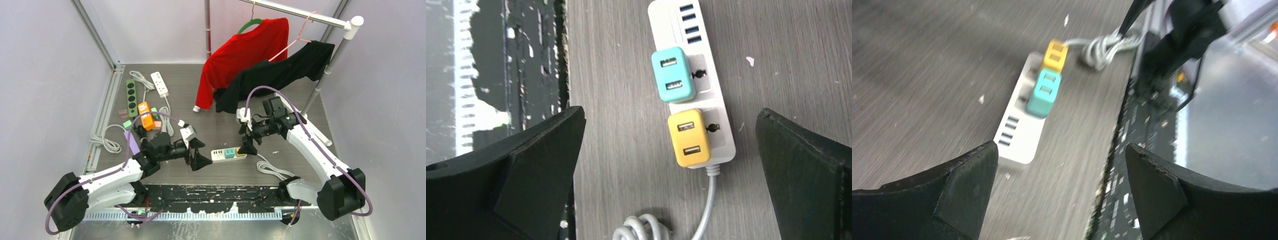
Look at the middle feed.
Please work out how wide the yellow plug seen at (688, 137) is. I need it in centimeters.
2.6 cm
Tell me how wide the teal plug seen at (672, 74) is. I need it in centimeters.
2.7 cm
What's the length of the vector from the yellow plug seen at (688, 137) to the teal plug seen at (672, 74) in centimeters?
4.8 cm
Which is the more distant of the yellow plug seen at (688, 137) and the white power strip seen at (696, 34)?
the white power strip
Could you estimate how far the teal plug seen at (672, 74) is from the camera in centimeters?
22.3 cm
